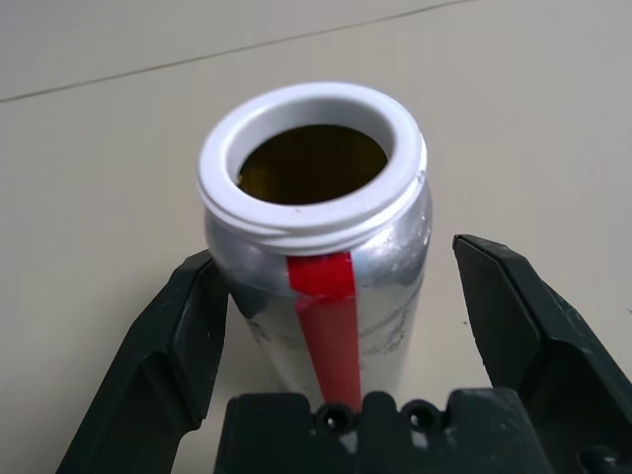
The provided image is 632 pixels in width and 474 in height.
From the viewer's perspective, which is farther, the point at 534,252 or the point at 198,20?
the point at 198,20

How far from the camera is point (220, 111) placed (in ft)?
0.946

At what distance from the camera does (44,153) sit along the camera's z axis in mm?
275

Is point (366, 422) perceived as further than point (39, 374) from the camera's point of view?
No

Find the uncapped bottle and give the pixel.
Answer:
(320,253)

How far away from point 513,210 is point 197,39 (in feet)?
1.063

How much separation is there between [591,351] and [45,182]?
29.8 cm

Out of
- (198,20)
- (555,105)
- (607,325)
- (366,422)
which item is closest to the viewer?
(366,422)

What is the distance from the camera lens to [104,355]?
0.568 ft

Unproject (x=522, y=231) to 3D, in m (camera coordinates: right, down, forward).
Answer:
(0.104, -0.004, 0.195)

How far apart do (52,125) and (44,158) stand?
0.042 m

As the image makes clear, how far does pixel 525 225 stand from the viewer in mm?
197

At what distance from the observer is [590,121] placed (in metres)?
0.243

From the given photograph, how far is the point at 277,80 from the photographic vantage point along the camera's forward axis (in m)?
0.308

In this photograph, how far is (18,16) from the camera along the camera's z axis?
1.491 feet

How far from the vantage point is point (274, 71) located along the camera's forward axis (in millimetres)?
318

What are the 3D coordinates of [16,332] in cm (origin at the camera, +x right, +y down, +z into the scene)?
(-14.3, 4.4, 18.4)
